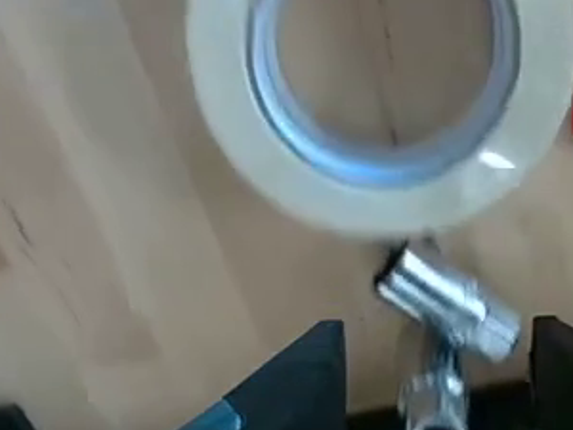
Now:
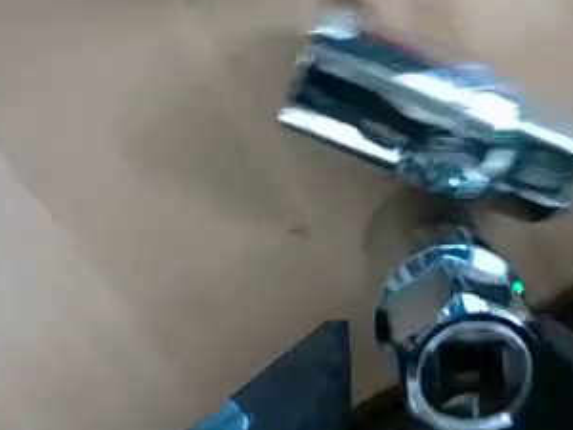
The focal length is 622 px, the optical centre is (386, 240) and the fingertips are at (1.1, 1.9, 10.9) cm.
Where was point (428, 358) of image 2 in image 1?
[424, 428]
